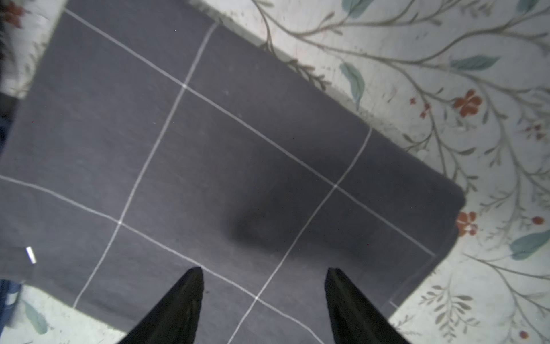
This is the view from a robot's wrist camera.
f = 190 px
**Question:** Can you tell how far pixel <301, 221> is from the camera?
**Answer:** about 0.127 m

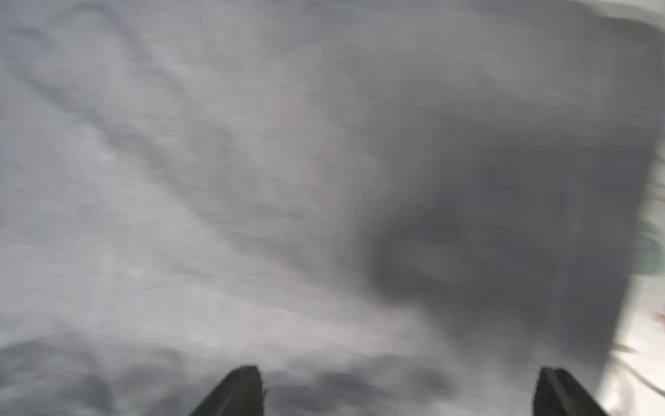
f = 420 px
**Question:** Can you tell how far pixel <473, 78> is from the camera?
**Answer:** about 0.143 m

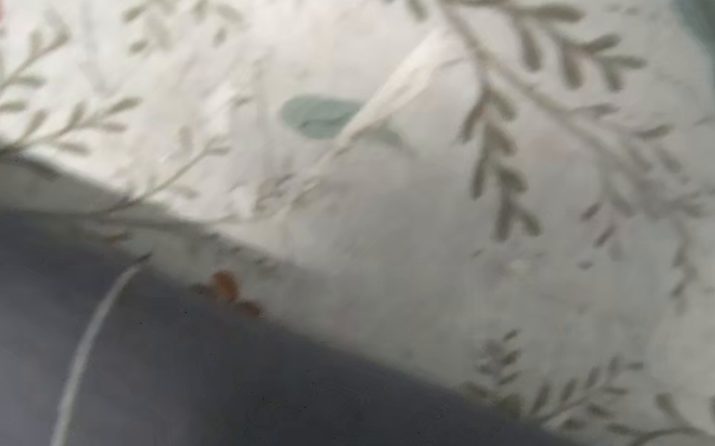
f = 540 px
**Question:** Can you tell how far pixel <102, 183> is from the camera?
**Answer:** about 0.096 m

